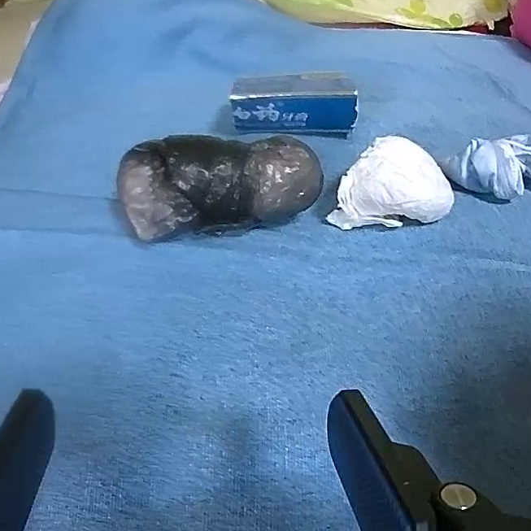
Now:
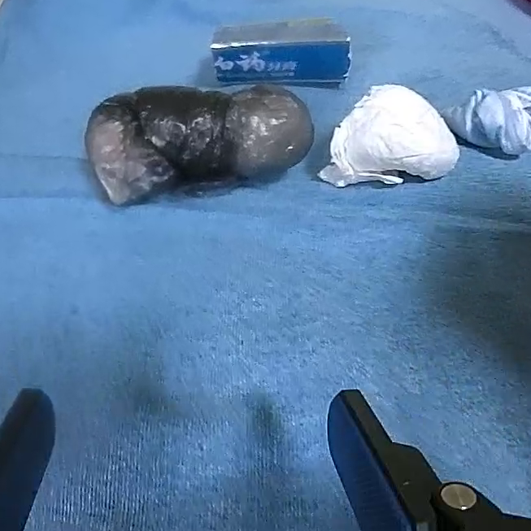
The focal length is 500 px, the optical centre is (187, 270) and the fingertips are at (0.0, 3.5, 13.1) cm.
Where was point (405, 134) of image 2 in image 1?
[405, 182]
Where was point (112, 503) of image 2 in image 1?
[142, 502]
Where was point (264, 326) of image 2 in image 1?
[277, 352]
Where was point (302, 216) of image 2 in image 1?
[312, 256]
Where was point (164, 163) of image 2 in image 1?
[189, 206]
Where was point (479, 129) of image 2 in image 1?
[473, 176]
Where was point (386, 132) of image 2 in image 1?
[388, 179]
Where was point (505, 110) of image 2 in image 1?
[497, 158]
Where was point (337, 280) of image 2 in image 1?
[342, 313]
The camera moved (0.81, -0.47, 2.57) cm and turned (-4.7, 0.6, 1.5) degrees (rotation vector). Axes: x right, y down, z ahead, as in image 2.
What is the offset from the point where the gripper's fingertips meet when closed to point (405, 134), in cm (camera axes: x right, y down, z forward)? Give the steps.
Same point in image 1: (405, 182)
Lens distortion: too large to triangulate
Depth ≈ 22.6 cm
Right of the camera ≈ 10.9 cm
Down from the camera ≈ -6.8 cm
From the fingertips = (right, down, depth) − fingertips = (10.9, -6.8, 22.6) − (0.0, 3.5, 13.1) = (10.9, -10.3, 9.5) cm
Between the fingers? no
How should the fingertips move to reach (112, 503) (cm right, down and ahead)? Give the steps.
Same point in image 1: (142, 502)
Lens distortion: large, but it has little effect on this depth
With the camera's turn undone = (142, 502) rotated by (4.7, -0.6, -1.5) degrees = (144, 455)
Parallax in y = 455 − 503 = -48 px
Pixels from centre = 455 − 270 = 185 px
Depth = (focal length × move down − pixels from centre × move ahead) / parallax = (500 × (-0.47) − 185 × 2.57) / (-48) = (-235 − 475.45) / (-48) = -710.45 / (-48) = 14.8 cm
Right of the camera ≈ -2.4 cm
Down from the camera ≈ 7.6 cm
From the fingertips = (right, down, depth) − fingertips = (-2.4, 7.6, 14.8) − (0.0, 3.5, 13.1) = (-2.4, 4.1, 1.7) cm
Between the fingers? no
